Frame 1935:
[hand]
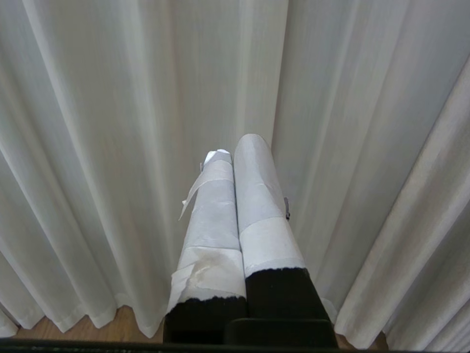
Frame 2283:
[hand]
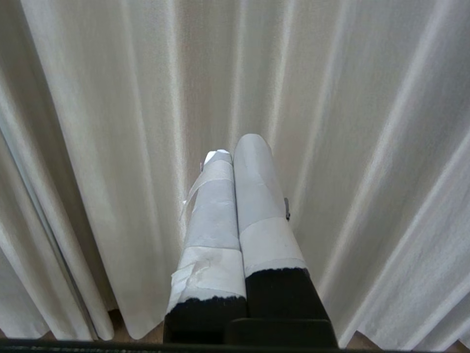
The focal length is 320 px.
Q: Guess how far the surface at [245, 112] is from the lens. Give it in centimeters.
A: 63.8 cm
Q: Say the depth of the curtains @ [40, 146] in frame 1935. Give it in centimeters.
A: 68.4 cm
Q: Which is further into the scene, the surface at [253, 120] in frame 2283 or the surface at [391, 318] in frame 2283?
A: the surface at [391, 318] in frame 2283
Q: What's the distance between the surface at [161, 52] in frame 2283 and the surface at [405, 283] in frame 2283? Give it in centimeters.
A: 87.2 cm
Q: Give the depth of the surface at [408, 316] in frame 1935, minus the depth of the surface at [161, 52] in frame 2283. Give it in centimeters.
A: 51.0 cm
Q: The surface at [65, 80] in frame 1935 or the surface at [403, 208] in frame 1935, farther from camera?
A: the surface at [403, 208] in frame 1935
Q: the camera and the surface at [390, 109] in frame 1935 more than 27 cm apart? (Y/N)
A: Y
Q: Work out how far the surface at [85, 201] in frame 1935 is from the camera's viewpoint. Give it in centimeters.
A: 81.0 cm
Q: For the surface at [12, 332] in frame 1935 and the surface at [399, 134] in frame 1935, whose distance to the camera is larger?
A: the surface at [12, 332] in frame 1935
